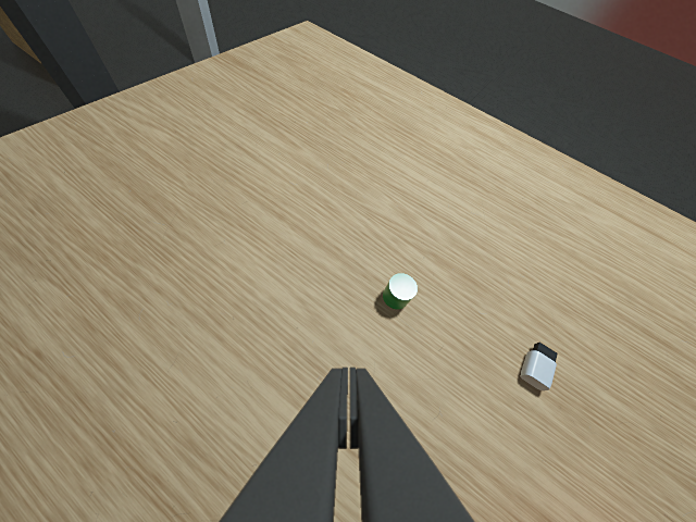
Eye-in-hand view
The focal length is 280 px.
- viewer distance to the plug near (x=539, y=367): 28 centimetres.
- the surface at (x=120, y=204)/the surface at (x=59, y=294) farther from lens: The surface at (x=120, y=204).
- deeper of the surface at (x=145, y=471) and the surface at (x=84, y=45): The surface at (x=84, y=45).
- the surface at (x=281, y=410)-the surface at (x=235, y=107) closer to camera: The surface at (x=281, y=410).
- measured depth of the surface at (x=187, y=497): 21 centimetres.
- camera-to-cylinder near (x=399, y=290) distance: 29 centimetres.
